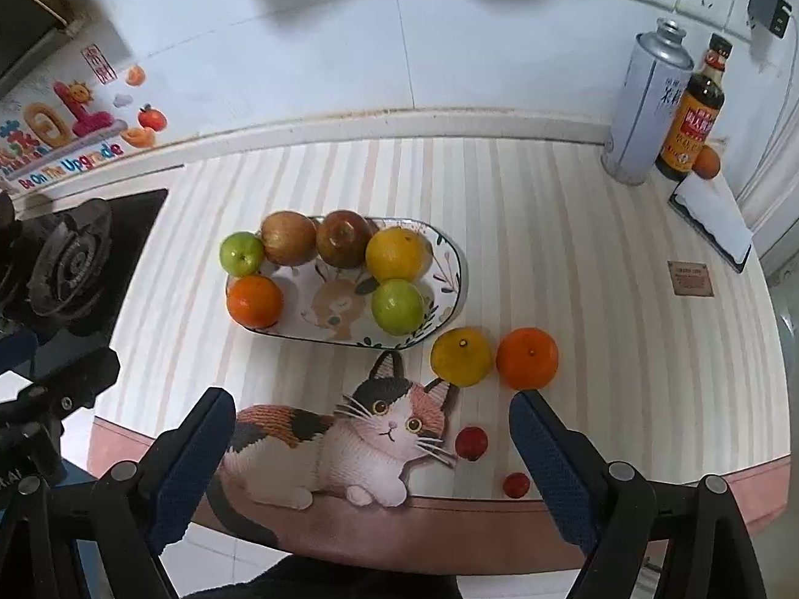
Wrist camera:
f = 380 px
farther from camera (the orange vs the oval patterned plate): oval patterned plate
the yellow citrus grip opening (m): 0.060
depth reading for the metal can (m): 0.320
